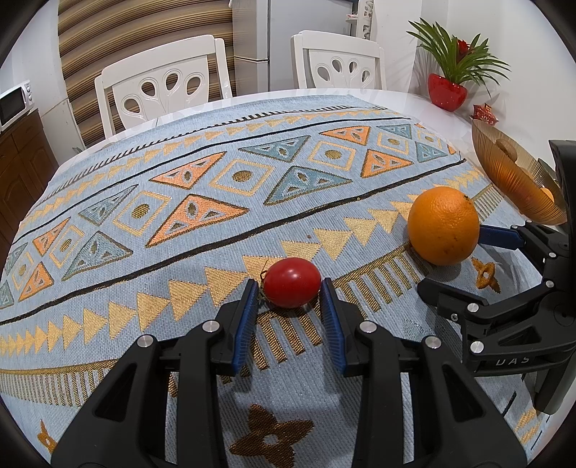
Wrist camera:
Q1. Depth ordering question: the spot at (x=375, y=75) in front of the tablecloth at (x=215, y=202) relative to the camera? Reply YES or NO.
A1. NO

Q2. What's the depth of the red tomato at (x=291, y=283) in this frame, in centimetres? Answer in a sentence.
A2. The range from the camera to the red tomato at (x=291, y=283) is 10.9 cm.

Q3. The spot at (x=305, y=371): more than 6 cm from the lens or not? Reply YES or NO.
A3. YES

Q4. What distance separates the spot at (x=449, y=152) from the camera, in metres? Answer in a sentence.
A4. Measured from the camera, the spot at (x=449, y=152) is 0.267 m away.

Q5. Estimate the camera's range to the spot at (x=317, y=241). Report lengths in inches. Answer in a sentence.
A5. The spot at (x=317, y=241) appears at a camera distance of 6.1 in.

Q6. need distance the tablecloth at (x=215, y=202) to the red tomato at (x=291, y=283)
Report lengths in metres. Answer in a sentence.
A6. The straight-line distance between the tablecloth at (x=215, y=202) and the red tomato at (x=291, y=283) is 0.104 m.

